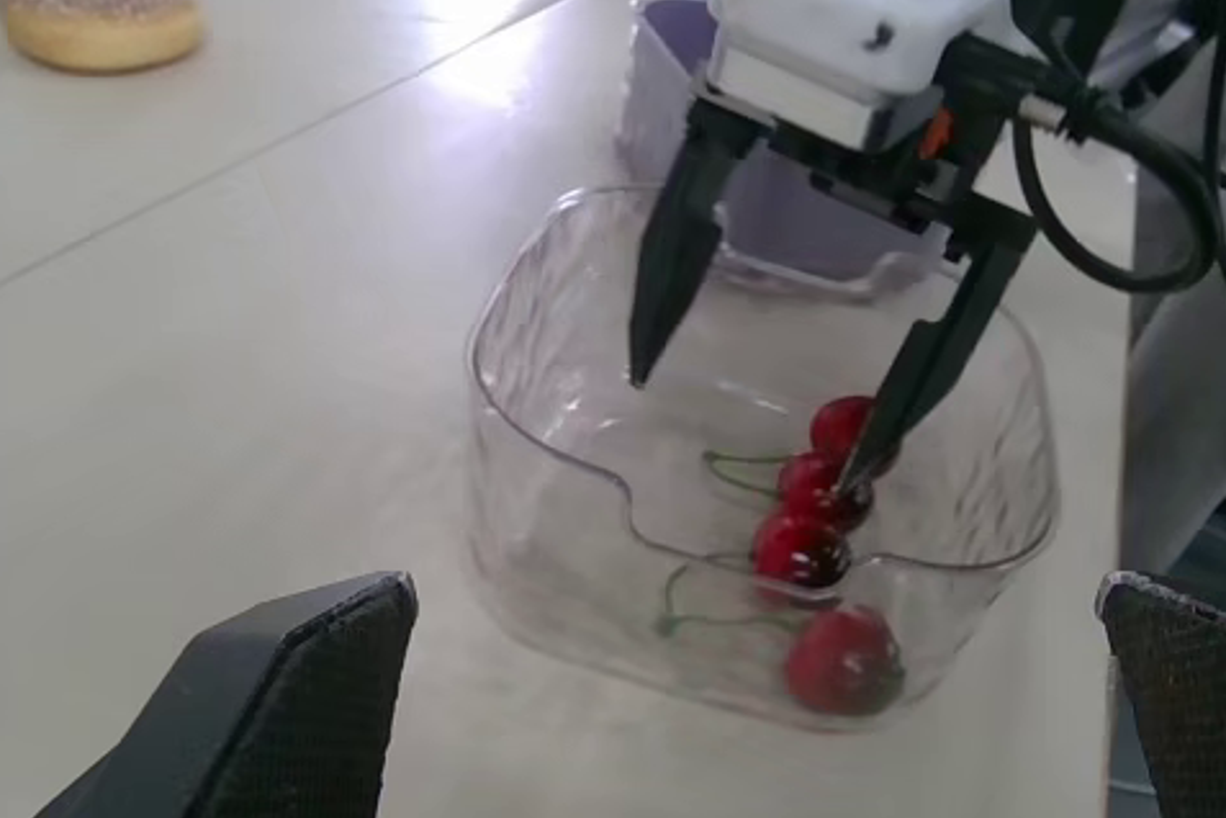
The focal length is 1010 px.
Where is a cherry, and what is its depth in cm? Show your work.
Location: (846, 670)
Endpoints: (787, 662), (900, 662)
Apparent span = 900 - 787 = 113 px
Physical span: about 3.0 cm
Depth = focal length * physical span / apparent span = 1010 * 3.0 / 113 = 26.8 cm
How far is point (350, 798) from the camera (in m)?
0.08
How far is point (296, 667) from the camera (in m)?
0.07
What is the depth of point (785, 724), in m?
0.28
